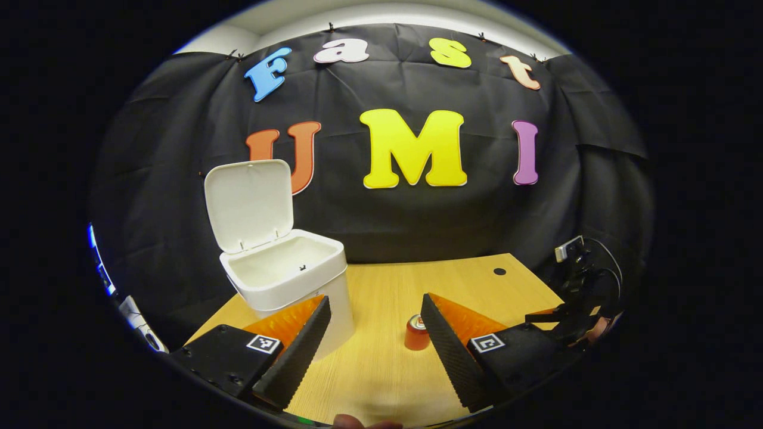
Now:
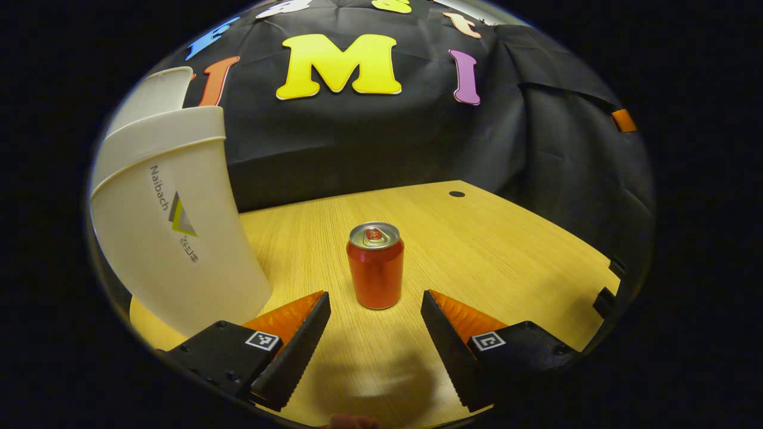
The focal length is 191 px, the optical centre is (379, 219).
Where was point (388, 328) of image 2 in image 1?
[420, 362]
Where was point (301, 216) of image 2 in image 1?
[378, 278]
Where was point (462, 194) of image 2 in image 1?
[504, 272]
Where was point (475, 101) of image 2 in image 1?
[533, 180]
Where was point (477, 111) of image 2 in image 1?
[534, 186]
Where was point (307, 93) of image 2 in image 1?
[389, 185]
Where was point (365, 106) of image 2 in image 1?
[436, 198]
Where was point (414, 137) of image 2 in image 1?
[473, 222]
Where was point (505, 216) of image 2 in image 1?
[526, 297]
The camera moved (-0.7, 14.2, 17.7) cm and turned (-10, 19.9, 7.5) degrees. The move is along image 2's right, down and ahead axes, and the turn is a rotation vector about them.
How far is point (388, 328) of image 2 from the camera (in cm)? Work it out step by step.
Same point in image 1: (420, 362)
Lens distortion: too large to triangulate
Depth by eye ≈ 18.7 cm
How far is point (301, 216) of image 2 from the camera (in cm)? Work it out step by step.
Same point in image 1: (378, 278)
Lens distortion: too large to triangulate
Depth by eye ≈ 44.6 cm
